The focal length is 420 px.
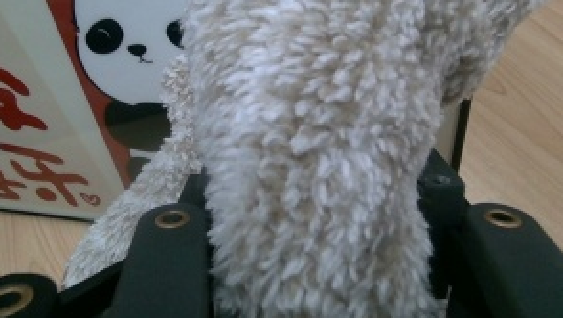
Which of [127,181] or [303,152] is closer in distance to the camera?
[303,152]

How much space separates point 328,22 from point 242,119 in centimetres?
2.2

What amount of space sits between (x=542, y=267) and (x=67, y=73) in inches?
6.78

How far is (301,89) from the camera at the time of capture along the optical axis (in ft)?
0.22

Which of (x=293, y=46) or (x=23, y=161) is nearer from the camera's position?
(x=293, y=46)

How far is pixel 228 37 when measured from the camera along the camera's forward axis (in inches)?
2.93

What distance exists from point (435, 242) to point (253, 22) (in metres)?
0.05

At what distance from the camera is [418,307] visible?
7.0 cm

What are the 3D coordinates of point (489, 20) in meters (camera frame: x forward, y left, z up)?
(0.078, -0.040, 0.027)

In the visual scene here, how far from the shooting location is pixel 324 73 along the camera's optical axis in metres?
0.07

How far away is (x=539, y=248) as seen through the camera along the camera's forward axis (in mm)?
67

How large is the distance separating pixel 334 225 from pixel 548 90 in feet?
0.72

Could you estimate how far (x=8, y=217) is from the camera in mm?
275

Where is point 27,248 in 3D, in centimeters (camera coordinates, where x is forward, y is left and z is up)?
(26.1, 15.8, -5.5)

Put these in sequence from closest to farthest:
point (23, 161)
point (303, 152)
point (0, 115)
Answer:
1. point (303, 152)
2. point (0, 115)
3. point (23, 161)

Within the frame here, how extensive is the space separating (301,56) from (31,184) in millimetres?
226

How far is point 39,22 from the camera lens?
0.496 ft

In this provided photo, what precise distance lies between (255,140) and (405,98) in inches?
1.03

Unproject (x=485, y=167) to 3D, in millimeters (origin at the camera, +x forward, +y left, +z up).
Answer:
(217, -106, -4)

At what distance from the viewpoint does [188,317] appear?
0.182ft

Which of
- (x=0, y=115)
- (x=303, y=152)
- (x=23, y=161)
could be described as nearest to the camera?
(x=303, y=152)

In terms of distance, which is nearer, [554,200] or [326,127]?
[326,127]

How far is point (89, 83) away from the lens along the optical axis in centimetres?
16.9
